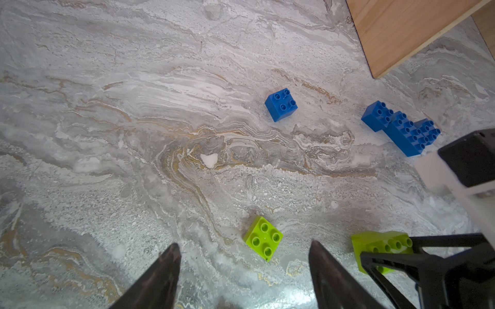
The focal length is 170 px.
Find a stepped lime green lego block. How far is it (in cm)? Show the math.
Location: (263, 237)
Edge pixels: (250, 227), (276, 249)
Span in pixels = √((276 - 250)² + (249 - 227)²) = 34 px
Physical span ≈ 3.6 cm
Distance from the camera = focal length × physical span / span in pixels = 170 × 3.6 / 34 = 18.0 cm
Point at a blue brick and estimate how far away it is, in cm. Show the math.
Location: (281, 103)
Edge pixels: (268, 110), (292, 98)
Span in pixels = √((292 - 268)² + (110 - 98)²) = 27 px
Physical span ≈ 3.7 cm
Distance from the camera = focal length × physical span / span in pixels = 170 × 3.7 / 27 = 23.3 cm
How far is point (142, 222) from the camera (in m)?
0.186
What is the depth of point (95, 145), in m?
0.194
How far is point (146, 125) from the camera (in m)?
0.211
